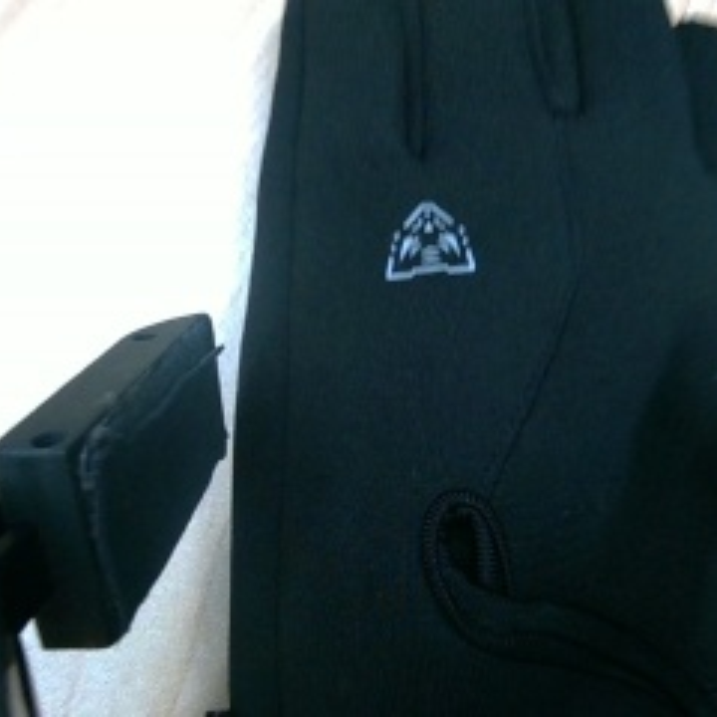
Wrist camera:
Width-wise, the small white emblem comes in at 1.5 centimeters.
